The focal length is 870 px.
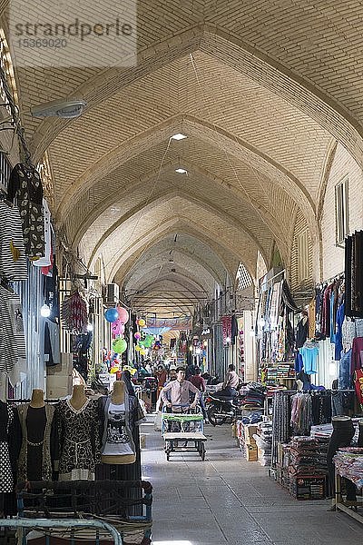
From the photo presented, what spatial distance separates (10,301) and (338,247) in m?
8.45

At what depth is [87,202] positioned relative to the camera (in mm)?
17328

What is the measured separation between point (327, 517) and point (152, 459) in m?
5.04

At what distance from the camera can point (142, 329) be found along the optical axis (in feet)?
153

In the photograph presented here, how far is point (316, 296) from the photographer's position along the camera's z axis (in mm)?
14703

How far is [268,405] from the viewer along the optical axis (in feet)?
44.3

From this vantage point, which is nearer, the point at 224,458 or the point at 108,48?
the point at 108,48

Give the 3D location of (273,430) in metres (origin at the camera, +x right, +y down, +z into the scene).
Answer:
(1.15, 1.97, 10.90)

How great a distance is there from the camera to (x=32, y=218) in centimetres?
753

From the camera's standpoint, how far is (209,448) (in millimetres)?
14305

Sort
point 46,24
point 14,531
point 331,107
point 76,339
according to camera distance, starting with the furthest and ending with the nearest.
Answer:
point 76,339 → point 331,107 → point 46,24 → point 14,531

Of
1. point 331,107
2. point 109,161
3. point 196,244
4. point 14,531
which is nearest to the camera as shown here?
point 14,531

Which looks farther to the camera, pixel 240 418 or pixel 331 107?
pixel 240 418

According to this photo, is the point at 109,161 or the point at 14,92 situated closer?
the point at 14,92

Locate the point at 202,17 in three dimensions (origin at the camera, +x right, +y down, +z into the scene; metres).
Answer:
(0.24, -2.92, 9.99)

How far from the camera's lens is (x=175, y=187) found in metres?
19.1

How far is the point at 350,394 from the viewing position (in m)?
10.1

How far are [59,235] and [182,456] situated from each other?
4373mm

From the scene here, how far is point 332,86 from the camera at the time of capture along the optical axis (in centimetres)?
1084

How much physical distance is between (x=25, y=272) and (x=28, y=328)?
432 cm

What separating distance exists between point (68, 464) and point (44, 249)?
1888 millimetres

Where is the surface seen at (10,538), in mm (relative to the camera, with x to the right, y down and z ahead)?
(-1196, 1855, 6098)

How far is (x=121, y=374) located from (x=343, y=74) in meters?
7.87
